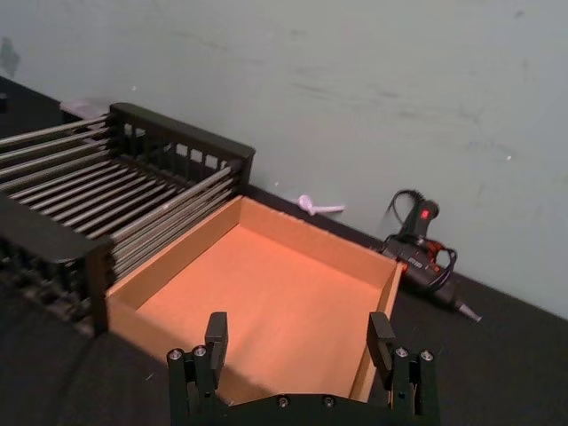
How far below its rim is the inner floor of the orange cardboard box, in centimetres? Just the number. 3.8
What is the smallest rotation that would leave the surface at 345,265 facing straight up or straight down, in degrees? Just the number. 85
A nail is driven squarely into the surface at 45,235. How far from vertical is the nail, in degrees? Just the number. 1
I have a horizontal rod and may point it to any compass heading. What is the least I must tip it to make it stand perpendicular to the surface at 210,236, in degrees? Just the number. 2
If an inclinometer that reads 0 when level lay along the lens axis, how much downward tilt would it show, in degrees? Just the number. 31
